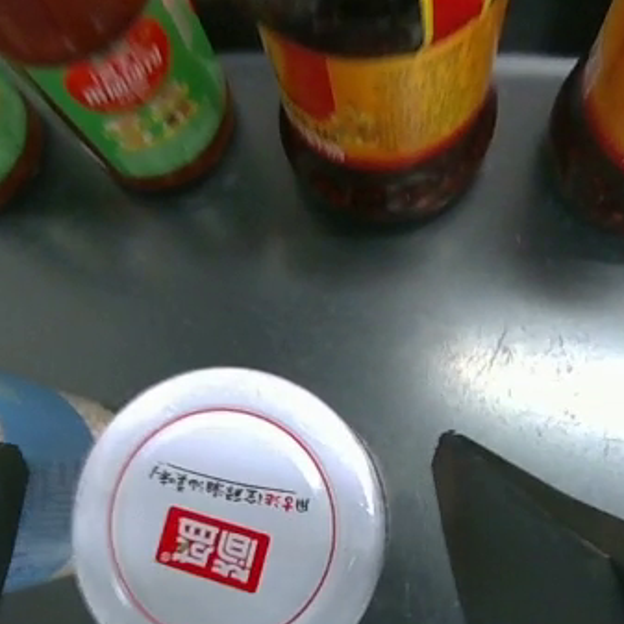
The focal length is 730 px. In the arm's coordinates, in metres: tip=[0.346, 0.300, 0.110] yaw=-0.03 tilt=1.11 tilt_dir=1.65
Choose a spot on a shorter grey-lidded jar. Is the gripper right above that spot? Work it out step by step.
Shorter grey-lidded jar: at (230, 536)
Going straight down, the gripper lands at: (226, 456)
Error right in the image ≈ 0.003 m
Error up in the image ≈ -0.015 m
Image right, in the arm's axes = (cos(yaw), sin(yaw)) = (cos(-0.03), sin(-0.03)) = (1.000, -0.030)
Image up, in the arm's axes = (-sin(yaw), cos(yaw)) = (0.030, 1.000)
Move = error right · image right + error up · image up = 0.003 · (1.000, -0.030) + (-0.015) · (0.030, 1.000) = (0.003, -0.015) m
Target = tip + move = (0.346, 0.300) + (0.003, -0.015) = (0.349, 0.285) m
Distance to move = √(0.003² + (-0.015)²) = 0.015 m
Lined up (within 0.02 m)? 0.015 < 0.02, so yes
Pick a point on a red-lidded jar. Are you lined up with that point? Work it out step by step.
Red-lidded jar: at (378, 4)
Going straight down, the gripper lands at: (226, 456)
Error right in the image ≈ 0.037 m
Error up in the image ≈ 0.074 m
Image right, in the arm's axes = (cos(yaw), sin(yaw)) = (cos(-0.03), sin(-0.03)) = (1.000, -0.030)
Image up, in the arm's axes = (-sin(yaw), cos(yaw)) = (0.030, 1.000)
Move = error right · image right + error up · image up = 0.037 · (1.000, -0.030) + 0.074 · (0.030, 1.000) = (0.039, 0.073) m
Target = tip + move = (0.346, 0.300) + (0.039, 0.073) = (0.385, 0.373) m
Distance to move = √(0.039² + 0.073²) = 0.083 m
Lined up (within 0.02 m)? 0.083 ≥ 0.02, so no
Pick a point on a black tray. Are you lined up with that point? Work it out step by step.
Black tray: at (608, 365)
Going straight down, the gripper lands at: (226, 456)
Error right in the image ≈ 0.096 m
Error up in the image ≈ 0.032 m
Image right, in the arm's axes = (cos(yaw), sin(yaw)) = (cos(-0.03), sin(-0.03)) = (1.000, -0.030)
Image up, in the arm's axes = (-sin(yaw), cos(yaw)) = (0.030, 1.000)
Move = error right · image right + error up · image up = 0.096 · (1.000, -0.030) + 0.032 · (0.030, 1.000) = (0.097, 0.029) m
Target = tip + move = (0.346, 0.300) + (0.097, 0.029) = (0.443, 0.329) m
Distance to move = √(0.097² + 0.029²) = 0.101 m
Lined up (within 0.02 m)? 0.101 ≥ 0.02, so no
